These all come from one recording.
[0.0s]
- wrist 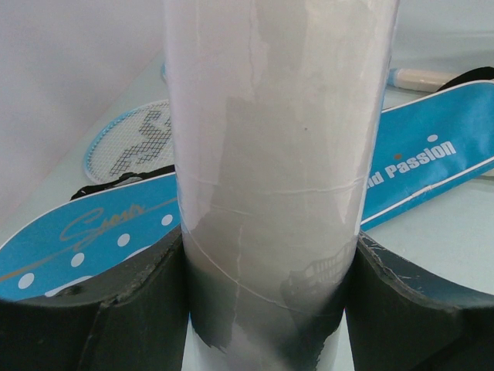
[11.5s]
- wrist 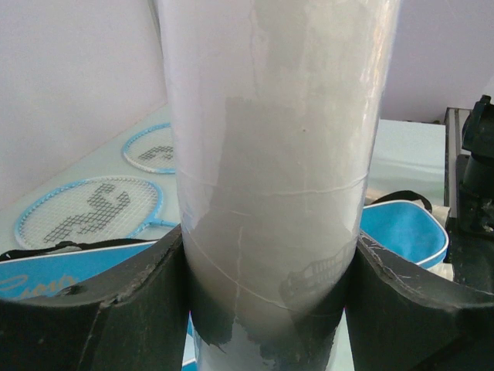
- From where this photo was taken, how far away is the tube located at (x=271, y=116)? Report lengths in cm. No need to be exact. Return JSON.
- {"estimate_cm": 7}
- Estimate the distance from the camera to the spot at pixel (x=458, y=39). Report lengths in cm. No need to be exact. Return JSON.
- {"estimate_cm": 63}
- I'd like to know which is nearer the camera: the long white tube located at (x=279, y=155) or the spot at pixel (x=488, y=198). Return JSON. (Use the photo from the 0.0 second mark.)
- {"estimate": "long white tube located at (x=279, y=155)"}
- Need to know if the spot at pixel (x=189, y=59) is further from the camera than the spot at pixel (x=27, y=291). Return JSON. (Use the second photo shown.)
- {"estimate": false}
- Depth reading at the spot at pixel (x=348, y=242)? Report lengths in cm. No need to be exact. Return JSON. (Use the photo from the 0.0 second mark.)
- {"estimate_cm": 10}
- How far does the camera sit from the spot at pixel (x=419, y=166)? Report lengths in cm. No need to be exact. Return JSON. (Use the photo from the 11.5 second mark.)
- {"estimate_cm": 55}
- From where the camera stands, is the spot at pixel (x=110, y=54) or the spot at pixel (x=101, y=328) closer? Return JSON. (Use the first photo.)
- {"estimate": "spot at pixel (x=101, y=328)"}
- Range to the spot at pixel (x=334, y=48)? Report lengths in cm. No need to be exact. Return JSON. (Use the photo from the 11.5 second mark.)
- {"estimate_cm": 7}
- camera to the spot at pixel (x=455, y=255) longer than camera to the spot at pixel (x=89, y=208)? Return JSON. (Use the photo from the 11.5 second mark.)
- {"estimate": false}
